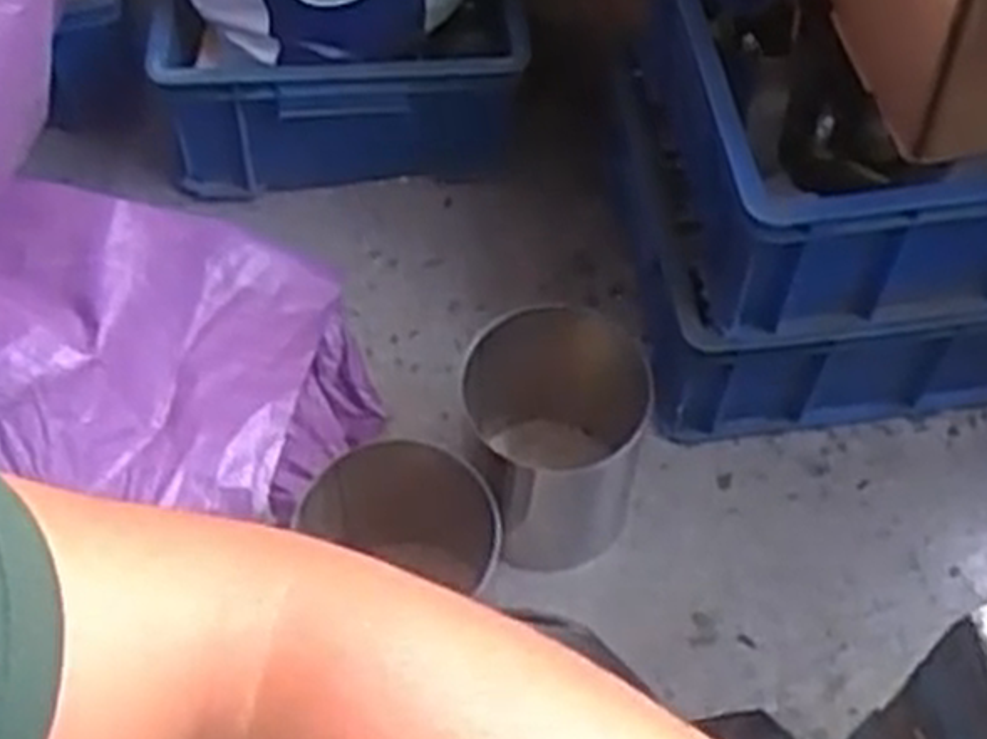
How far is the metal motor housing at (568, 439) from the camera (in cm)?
90.2
